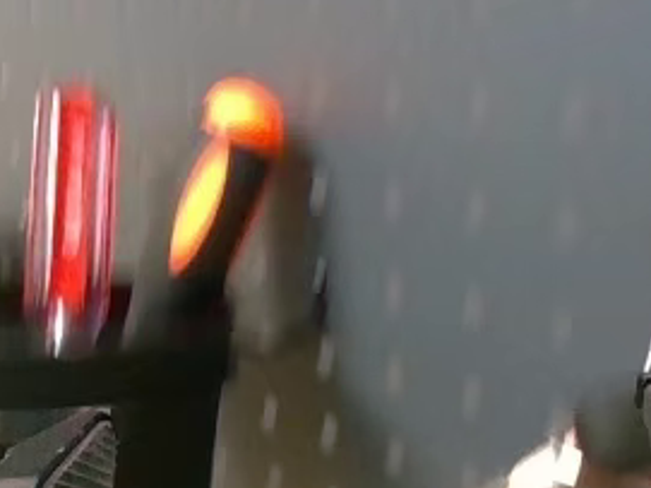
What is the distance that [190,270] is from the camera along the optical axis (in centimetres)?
25.6

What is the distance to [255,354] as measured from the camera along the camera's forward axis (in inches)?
11.47

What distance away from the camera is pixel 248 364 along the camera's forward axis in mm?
294

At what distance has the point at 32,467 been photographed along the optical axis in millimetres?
105

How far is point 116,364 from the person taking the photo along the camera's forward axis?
0.23 m

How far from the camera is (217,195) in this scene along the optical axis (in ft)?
0.83

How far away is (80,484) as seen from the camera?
110mm
